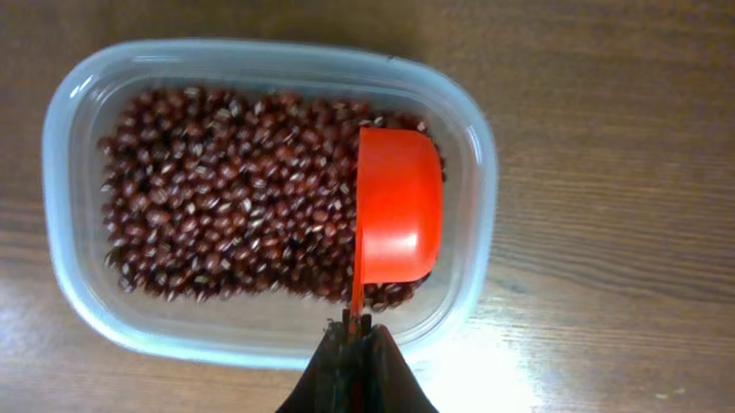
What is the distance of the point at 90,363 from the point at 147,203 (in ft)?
0.477

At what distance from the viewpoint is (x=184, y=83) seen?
14.3cm

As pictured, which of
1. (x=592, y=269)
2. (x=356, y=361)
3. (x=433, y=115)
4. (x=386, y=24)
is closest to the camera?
(x=356, y=361)

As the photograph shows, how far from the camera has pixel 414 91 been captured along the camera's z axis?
0.426 feet

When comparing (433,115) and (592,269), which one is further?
(592,269)

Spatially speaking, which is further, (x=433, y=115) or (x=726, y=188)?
(x=726, y=188)

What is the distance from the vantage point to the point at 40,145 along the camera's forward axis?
20.3cm

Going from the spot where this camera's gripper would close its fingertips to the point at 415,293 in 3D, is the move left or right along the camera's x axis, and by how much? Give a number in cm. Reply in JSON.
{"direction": "right", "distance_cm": 2.3}

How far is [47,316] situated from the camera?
0.220m

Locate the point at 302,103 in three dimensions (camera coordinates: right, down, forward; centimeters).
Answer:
(-2.6, -4.2, 15.4)

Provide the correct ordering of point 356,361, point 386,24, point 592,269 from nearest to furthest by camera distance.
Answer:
point 356,361
point 386,24
point 592,269

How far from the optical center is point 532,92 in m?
0.199

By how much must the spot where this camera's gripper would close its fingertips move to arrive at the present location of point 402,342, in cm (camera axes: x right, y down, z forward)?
(1.5, 1.9, 5.3)

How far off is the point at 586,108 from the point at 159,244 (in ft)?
0.728

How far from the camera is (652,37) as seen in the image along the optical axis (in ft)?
0.639

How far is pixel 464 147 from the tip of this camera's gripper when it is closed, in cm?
7.8

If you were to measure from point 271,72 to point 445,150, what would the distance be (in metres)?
0.075

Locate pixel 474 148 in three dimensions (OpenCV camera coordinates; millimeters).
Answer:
(39, -20, 131)

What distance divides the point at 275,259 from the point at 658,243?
21.5cm

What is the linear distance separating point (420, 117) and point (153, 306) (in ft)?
0.446

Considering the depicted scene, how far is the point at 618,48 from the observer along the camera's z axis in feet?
0.642

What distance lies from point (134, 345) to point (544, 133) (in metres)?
0.217

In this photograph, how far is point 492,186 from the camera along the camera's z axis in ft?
0.433

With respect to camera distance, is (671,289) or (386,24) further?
(671,289)

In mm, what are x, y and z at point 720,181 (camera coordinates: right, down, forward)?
(200, -14, 207)

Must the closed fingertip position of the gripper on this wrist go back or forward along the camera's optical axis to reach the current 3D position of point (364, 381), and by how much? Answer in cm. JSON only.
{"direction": "back", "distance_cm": 2.0}

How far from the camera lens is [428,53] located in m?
0.196
